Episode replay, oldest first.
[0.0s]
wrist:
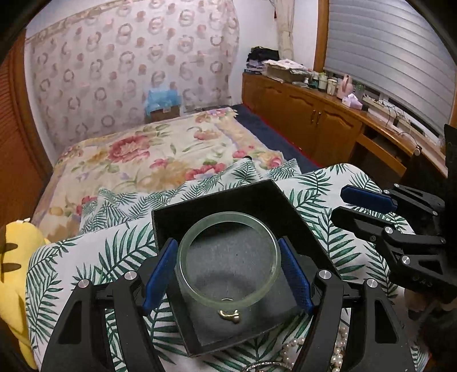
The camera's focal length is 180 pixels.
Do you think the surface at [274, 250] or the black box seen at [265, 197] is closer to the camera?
The surface at [274, 250]
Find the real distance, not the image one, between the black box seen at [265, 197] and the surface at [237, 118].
111.5 cm
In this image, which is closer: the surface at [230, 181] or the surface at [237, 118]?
The surface at [230, 181]
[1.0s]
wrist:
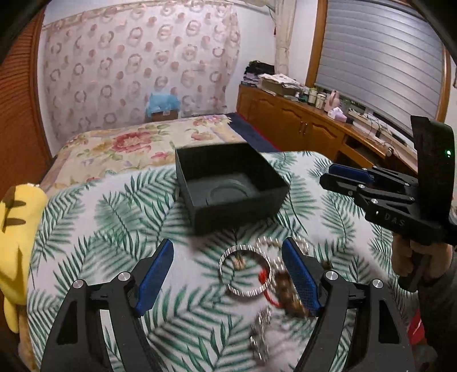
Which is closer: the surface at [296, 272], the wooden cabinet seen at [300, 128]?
The surface at [296, 272]
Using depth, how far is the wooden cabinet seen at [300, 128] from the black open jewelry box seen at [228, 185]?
140.6 cm
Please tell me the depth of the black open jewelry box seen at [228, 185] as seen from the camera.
29.1 cm
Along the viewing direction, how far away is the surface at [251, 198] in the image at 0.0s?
18.7 cm
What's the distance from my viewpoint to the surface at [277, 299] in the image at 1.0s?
16.3 cm
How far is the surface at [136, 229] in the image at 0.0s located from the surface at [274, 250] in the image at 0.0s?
16.9 cm
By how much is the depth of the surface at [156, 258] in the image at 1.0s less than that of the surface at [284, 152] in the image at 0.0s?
77.0 cm
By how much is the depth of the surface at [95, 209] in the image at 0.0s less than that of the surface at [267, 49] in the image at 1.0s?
116.3 cm
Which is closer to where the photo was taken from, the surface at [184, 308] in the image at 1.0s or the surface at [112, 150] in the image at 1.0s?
The surface at [184, 308] in the image at 1.0s
